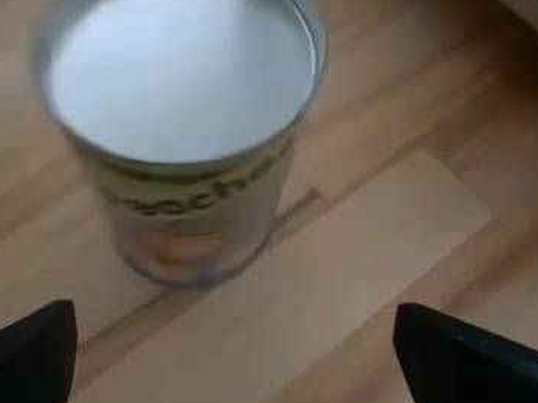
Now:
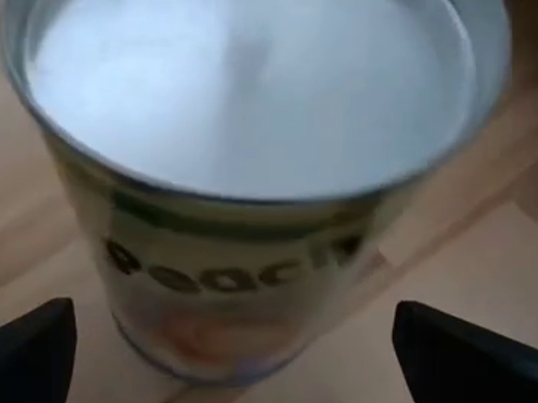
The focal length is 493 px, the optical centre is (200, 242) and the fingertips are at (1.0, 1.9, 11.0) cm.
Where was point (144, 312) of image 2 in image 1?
[129, 233]
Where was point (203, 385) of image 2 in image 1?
[177, 287]
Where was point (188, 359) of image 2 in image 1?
[164, 268]
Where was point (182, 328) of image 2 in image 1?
[154, 242]
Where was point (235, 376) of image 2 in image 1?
[199, 279]
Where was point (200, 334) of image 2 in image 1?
[166, 246]
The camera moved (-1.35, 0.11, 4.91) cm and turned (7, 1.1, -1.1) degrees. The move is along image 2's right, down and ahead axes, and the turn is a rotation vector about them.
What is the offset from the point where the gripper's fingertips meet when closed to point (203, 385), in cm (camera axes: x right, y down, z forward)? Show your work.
Match in image 1: (177, 287)
Lens distortion: small
Without the rotation = (177, 287) rotated by (-7, -1.1, 1.1) degrees = (166, 348)
Shift in x = 166 - 203 = -37 px
Pixels from centre = 166 - 200 = -34 px
Depth = (focal length * move right - pixels from centre * move ahead) / shift = (493 * (-1.35) - (-34) * 4.91) / (-37) = (-665.55 - (-166.94)) / (-37) = -498.61 / (-37) = 13.5 cm
Right of the camera = (x - centre x) * depth / focal length = (203 - 200) * 13.5 / 493 = 0.1 cm
Down from the camera = (y - centre y) * depth / focal length = (385 - 242) * 13.5 / 493 = 3.9 cm
From the fingertips = (right, down, depth) - fingertips = (0.1, 3.9, 13.5) - (1.0, 1.9, 11.0) = (-0.9, 2.0, 2.5) cm
Is that point where the fingertips would close? no
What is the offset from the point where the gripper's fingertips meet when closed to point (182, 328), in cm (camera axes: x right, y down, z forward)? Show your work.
Match in image 1: (154, 242)
Lens distortion: small
Without the rotation = (154, 242) rotated by (-7, -1.1, 1.1) degrees = (143, 302)
Shift in x = 143 - 182 = -39 px
Pixels from centre = 143 - 200 = -57 px
Depth = (focal length * move right - pixels from centre * move ahead) / shift = (493 * (-1.35) - (-57) * 4.91) / (-39) = (-665.55 - (-279.87)) / (-39) = -385.68 / (-39) = 9.9 cm
Right of the camera = (x - centre x) * depth / focal length = (182 - 200) * 9.9 / 493 = -0.4 cm
Down from the camera = (y - centre y) * depth / focal length = (328 - 242) * 9.9 / 493 = 1.7 cm
From the fingertips = (right, down, depth) - fingertips = (-0.4, 1.7, 9.9) - (1.0, 1.9, 11.0) = (-1.4, -0.2, -1.1) cm
Is that point where the fingertips would close? yes
